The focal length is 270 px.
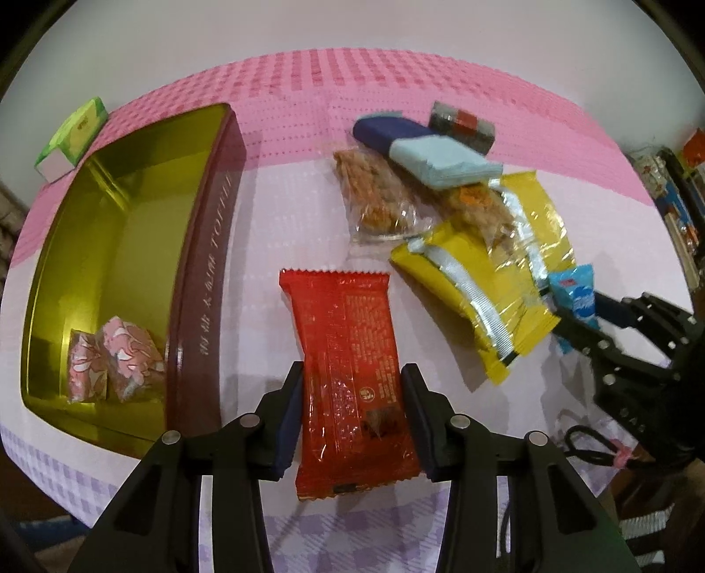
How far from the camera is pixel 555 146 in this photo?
9.32 inches

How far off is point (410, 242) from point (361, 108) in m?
0.171

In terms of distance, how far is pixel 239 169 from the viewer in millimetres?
176

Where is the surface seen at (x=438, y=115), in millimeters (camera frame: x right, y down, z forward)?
(69, -149, 175)

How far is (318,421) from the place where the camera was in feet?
0.358

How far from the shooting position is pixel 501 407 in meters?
0.136

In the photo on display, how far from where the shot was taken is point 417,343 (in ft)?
0.485

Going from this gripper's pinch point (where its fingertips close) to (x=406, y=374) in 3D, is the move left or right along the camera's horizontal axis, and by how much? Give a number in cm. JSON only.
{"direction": "right", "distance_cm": 2.3}

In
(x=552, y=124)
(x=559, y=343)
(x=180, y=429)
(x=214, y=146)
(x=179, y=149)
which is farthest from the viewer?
(x=552, y=124)

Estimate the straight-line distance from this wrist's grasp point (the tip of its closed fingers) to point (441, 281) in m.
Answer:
0.065

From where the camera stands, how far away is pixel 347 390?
11.6cm

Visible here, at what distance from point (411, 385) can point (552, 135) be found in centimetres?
38.8

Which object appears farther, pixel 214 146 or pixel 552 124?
pixel 552 124

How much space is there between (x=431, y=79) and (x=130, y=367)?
42.1 cm

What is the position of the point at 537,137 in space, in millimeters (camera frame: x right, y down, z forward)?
(231, -204, 237)

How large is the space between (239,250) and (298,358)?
0.262 ft

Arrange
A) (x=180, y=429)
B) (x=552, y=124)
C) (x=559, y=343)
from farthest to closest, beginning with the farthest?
(x=552, y=124) > (x=559, y=343) > (x=180, y=429)

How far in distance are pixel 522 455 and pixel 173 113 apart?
1.397 ft

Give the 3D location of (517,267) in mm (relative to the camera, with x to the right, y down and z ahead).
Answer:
(104, -20, 149)

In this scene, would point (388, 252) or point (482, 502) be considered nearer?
point (482, 502)

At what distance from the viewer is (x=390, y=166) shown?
0.539 feet

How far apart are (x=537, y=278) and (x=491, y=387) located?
83 mm

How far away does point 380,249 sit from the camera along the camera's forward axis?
0.547ft

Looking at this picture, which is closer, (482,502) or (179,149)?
(482,502)

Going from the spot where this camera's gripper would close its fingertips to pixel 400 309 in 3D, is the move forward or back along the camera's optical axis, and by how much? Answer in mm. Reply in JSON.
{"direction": "forward", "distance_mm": 24}

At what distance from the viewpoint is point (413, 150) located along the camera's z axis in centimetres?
14.9

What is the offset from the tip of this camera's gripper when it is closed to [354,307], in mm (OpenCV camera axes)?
(1, -31, 1)
